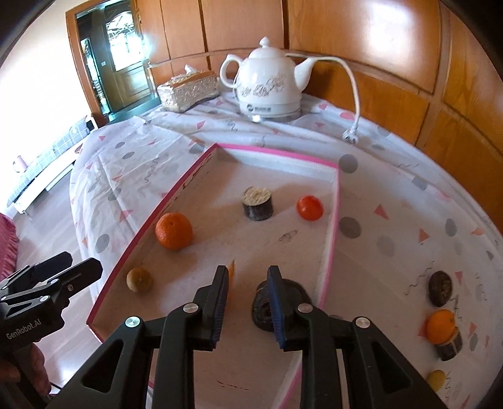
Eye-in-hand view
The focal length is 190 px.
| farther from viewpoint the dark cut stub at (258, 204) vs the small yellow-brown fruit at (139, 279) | The dark cut stub. |
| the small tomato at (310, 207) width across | 0.03 m. |
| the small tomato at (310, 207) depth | 0.20 m. |
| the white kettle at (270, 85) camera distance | 0.32 m. |
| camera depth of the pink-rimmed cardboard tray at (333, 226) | 0.17 m. |
